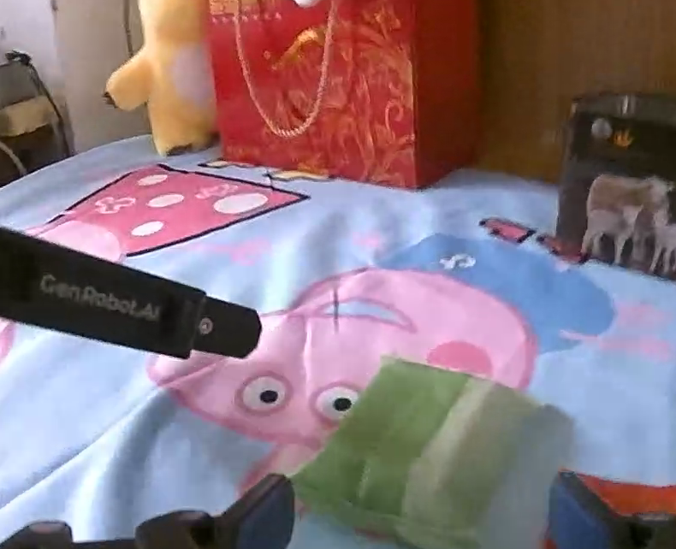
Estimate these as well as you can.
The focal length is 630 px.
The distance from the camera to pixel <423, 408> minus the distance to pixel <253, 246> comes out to -17.5 cm.
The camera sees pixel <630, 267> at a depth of 30.4 cm.
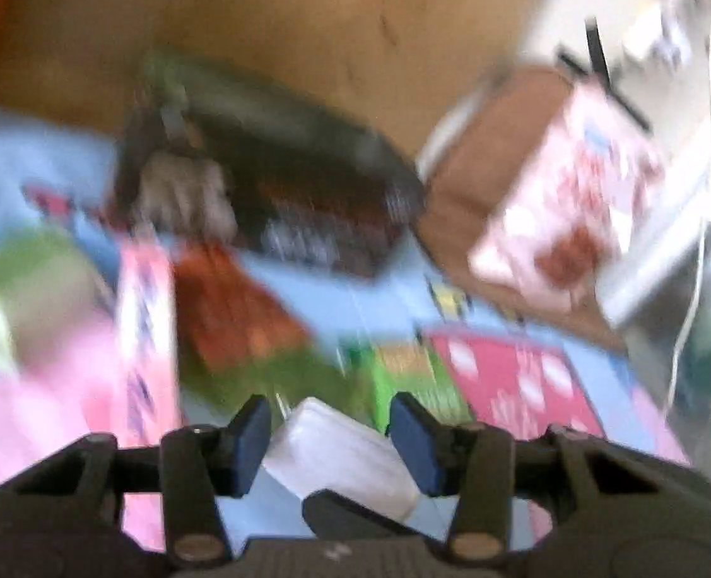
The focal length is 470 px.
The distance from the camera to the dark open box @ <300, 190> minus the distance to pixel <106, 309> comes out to 7.3 cm.
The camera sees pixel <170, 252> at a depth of 24.8 cm.
